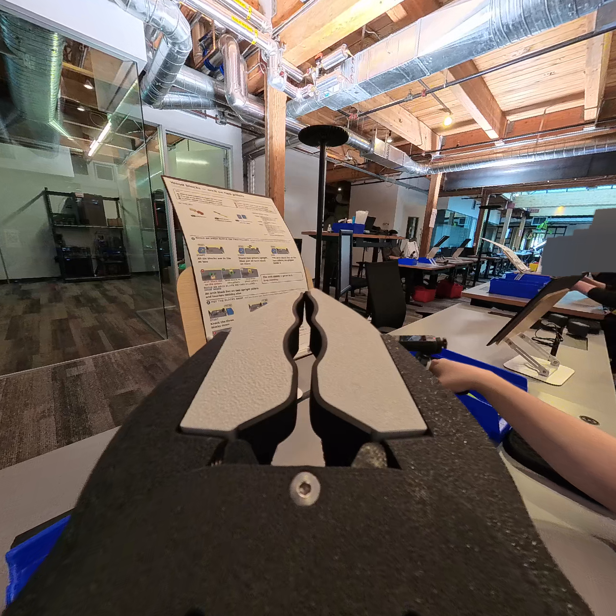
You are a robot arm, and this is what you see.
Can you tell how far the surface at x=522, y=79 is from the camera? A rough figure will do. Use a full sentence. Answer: Seen from the camera, the surface at x=522, y=79 lies at a depth of 3.72 metres.
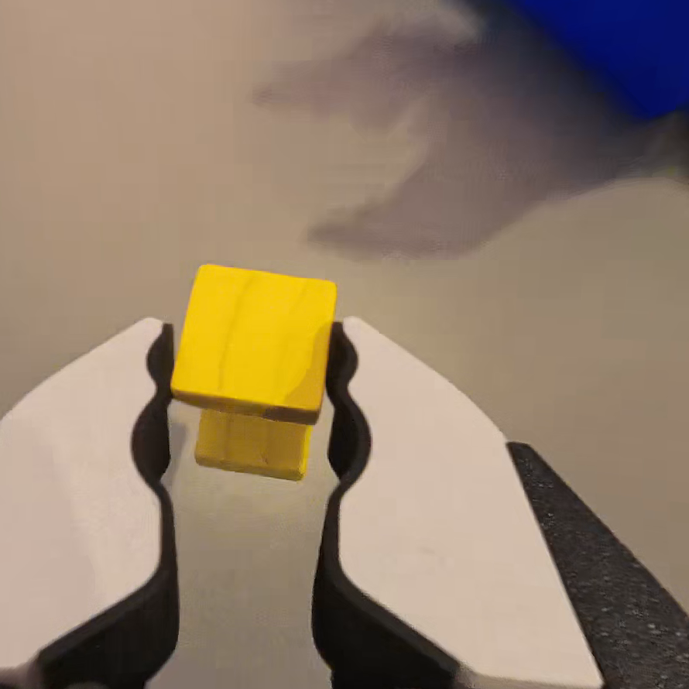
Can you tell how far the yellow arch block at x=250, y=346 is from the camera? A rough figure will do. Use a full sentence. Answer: Seen from the camera, the yellow arch block at x=250, y=346 lies at a depth of 0.13 metres.
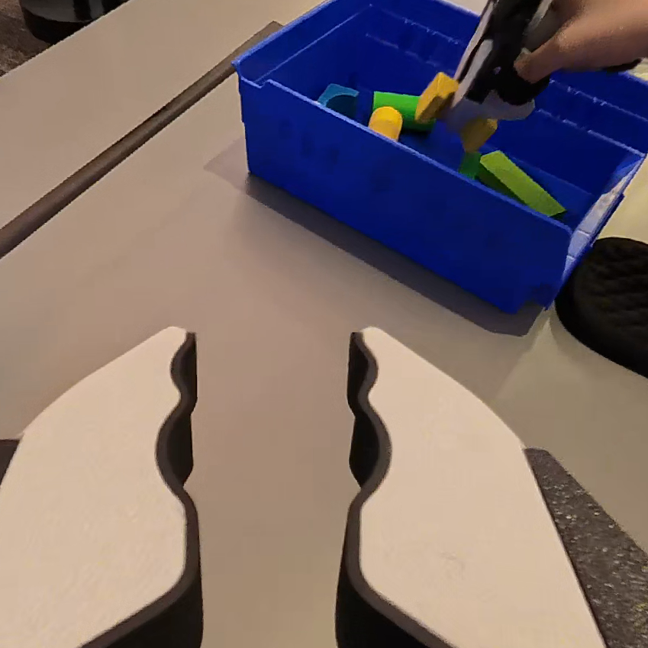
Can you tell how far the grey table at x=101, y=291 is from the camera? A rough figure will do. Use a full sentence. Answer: Seen from the camera, the grey table at x=101, y=291 lies at a depth of 0.46 metres.
